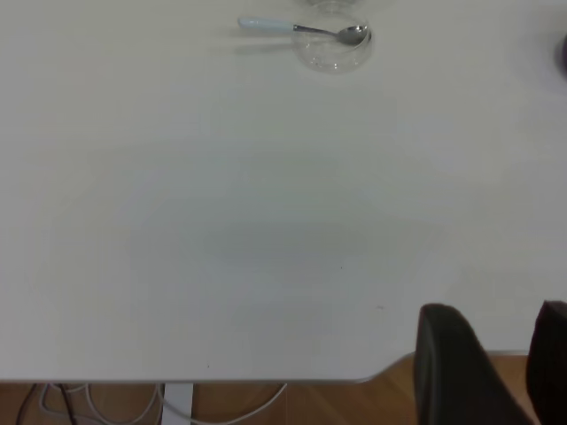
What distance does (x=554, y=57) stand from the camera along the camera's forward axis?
61.0 cm

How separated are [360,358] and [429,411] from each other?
402 millimetres

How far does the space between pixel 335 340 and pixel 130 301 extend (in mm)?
184

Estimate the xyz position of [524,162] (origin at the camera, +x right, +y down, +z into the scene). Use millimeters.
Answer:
(238, -57, 553)

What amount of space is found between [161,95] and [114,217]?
145mm

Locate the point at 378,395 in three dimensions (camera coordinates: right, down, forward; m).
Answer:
(0.223, 0.442, 1.365)

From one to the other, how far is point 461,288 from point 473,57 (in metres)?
0.270

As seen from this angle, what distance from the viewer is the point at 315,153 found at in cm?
55.1

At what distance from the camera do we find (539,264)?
0.509 metres

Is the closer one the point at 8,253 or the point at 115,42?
the point at 8,253

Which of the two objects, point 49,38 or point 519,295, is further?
point 49,38

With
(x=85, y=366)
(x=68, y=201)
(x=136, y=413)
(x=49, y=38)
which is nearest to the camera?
(x=85, y=366)

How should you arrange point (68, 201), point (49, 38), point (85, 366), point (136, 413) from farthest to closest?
point (136, 413), point (49, 38), point (68, 201), point (85, 366)

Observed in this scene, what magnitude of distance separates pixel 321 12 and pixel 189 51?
0.159 m

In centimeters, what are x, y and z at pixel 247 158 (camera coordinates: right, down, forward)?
(-4.2, -6.1, 54.6)

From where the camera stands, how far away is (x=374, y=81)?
0.590 meters

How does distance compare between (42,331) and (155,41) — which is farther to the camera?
(155,41)

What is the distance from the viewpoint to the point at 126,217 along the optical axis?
515mm

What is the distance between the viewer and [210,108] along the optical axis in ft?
1.867

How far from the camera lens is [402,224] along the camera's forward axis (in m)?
0.521

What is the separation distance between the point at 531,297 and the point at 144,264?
1.154 ft

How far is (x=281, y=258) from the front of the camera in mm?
503

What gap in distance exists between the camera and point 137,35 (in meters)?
0.606
